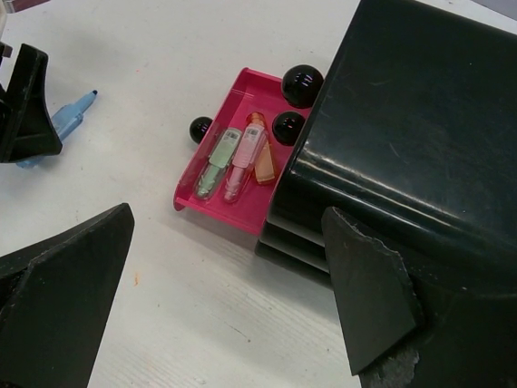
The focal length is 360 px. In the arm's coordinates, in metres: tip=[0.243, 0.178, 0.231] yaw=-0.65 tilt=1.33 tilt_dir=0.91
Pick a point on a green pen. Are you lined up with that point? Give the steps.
Green pen: at (219, 159)
Spot straight below the gripper: (231, 286)
Gap right in the picture ≈ -0.013 m
Gap up in the picture ≈ 0.122 m
Picture right, in the arm's axes = (cos(yaw), sin(yaw)) = (cos(-0.65), sin(-0.65)) = (0.796, -0.605)
Picture up, in the arm's axes = (-sin(yaw), cos(yaw)) = (0.605, 0.796)
Move = gap right * picture right + gap up * picture up = -0.013 * (0.796, -0.605) + 0.122 * (0.605, 0.796) = (0.063, 0.105) m
Target = tip + move = (0.243, 0.178) + (0.063, 0.105) = (0.306, 0.283) m
Length of the move = sqrt(0.063^2 + 0.105^2) = 0.122 m
Lined up (within 0.02 m)? 0.122 >= 0.02, so no
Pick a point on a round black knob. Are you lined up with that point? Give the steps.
Round black knob: at (302, 82)
Spot straight below the gripper: (231, 286)
Gap right in the picture ≈ 0.048 m
Gap up in the picture ≈ 0.111 m
Picture right, in the arm's axes = (cos(yaw), sin(yaw)) = (cos(-0.65), sin(-0.65)) = (0.796, -0.605)
Picture up, in the arm's axes = (-sin(yaw), cos(yaw)) = (0.605, 0.796)
Move = gap right * picture right + gap up * picture up = 0.048 * (0.796, -0.605) + 0.111 * (0.605, 0.796) = (0.105, 0.059) m
Target = tip + move = (0.243, 0.178) + (0.105, 0.059) = (0.348, 0.237) m
Length of the move = sqrt(0.105^2 + 0.059^2) = 0.120 m
Lined up (within 0.02 m)? 0.120 >= 0.02, so no
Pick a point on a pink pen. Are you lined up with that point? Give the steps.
Pink pen: at (254, 138)
Spot straight below the gripper: (231, 286)
Gap right in the picture ≈ 0.022 m
Gap up in the picture ≈ 0.139 m
Picture right, in the arm's axes = (cos(yaw), sin(yaw)) = (cos(-0.65), sin(-0.65)) = (0.796, -0.605)
Picture up, in the arm's axes = (-sin(yaw), cos(yaw)) = (0.605, 0.796)
Move = gap right * picture right + gap up * picture up = 0.022 * (0.796, -0.605) + 0.139 * (0.605, 0.796) = (0.102, 0.097) m
Target = tip + move = (0.243, 0.178) + (0.102, 0.097) = (0.345, 0.275) m
Length of the move = sqrt(0.102^2 + 0.097^2) = 0.141 m
Lined up (within 0.02 m)? 0.141 >= 0.02, so no
